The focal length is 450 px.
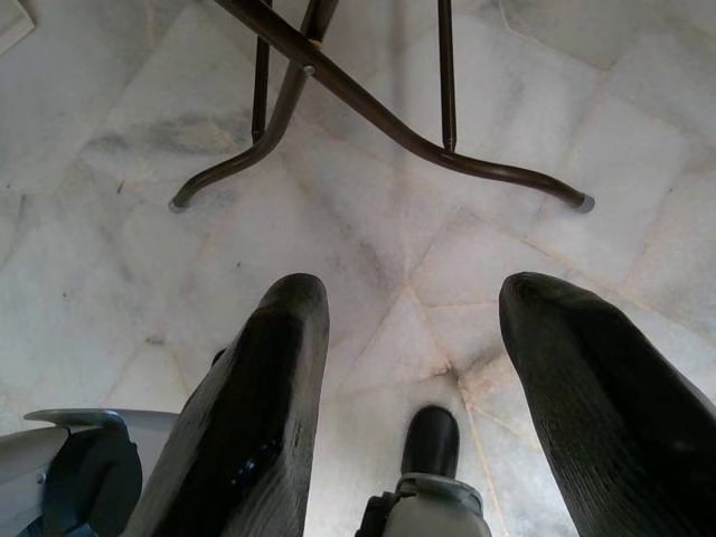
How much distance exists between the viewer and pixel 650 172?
64.8 cm

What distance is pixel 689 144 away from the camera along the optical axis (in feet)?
2.122

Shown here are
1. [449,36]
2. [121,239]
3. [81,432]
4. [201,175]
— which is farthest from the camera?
[121,239]

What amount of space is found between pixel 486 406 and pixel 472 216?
0.272m

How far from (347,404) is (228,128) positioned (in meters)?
0.504

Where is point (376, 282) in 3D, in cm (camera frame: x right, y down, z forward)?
(2.9, 2.5, 67.9)

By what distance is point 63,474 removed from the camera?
0.301m

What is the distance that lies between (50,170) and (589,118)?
93.8 centimetres

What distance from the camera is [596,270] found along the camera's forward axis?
633 millimetres

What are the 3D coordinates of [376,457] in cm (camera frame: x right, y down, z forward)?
(2.7, 26.8, 63.3)

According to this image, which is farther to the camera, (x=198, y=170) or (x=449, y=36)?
(x=198, y=170)

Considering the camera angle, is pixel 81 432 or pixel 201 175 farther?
pixel 201 175

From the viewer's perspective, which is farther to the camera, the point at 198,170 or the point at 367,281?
the point at 198,170

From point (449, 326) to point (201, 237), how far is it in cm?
42.1

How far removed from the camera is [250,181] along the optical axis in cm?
75.0

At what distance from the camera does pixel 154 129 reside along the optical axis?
0.819 m

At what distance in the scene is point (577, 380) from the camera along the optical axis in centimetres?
6.8

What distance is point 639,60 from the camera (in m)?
0.682

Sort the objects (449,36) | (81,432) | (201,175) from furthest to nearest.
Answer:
(201,175) > (449,36) > (81,432)

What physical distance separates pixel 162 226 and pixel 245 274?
0.178 m

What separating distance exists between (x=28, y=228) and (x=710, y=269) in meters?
1.103

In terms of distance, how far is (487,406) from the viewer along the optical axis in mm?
619

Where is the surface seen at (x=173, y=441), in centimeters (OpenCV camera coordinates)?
(-2.5, 2.4, 6.1)
